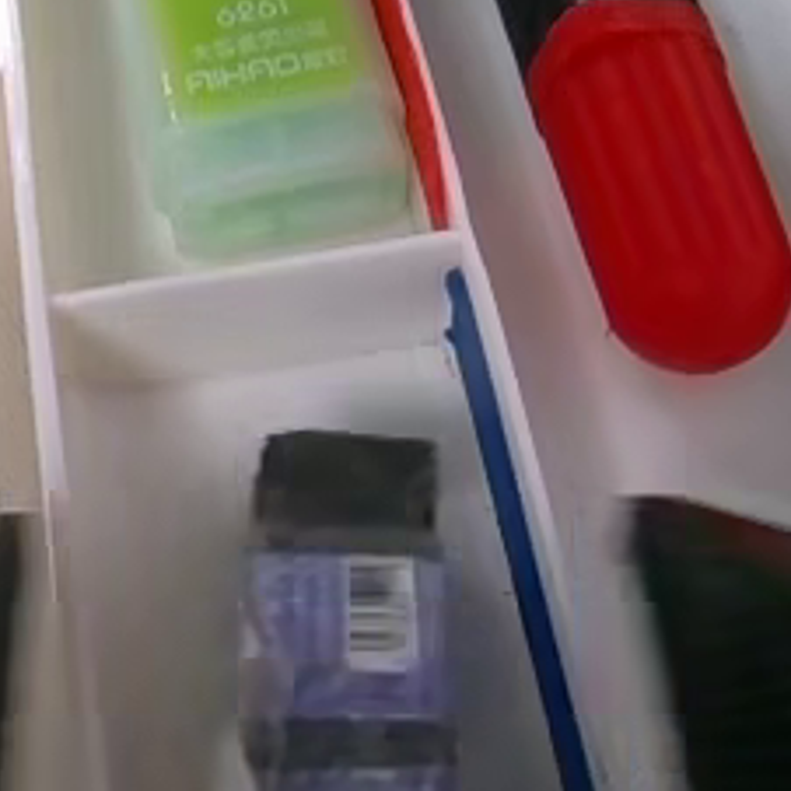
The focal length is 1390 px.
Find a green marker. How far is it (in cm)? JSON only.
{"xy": [264, 110], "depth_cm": 12.4}
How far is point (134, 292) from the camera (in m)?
0.119
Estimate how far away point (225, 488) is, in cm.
12.4
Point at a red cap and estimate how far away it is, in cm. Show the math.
Location: (638, 117)
Edge pixels: (570, 215), (755, 150)
Apparent size = sqrt((755 - 570)^2 + (215 - 150)^2) = 196 px
True size ≈ 1.6 cm
Distance from the camera = focal length * true size / apparent size = 1390 * 1.6 / 196 = 11.3 cm
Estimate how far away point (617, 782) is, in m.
0.104
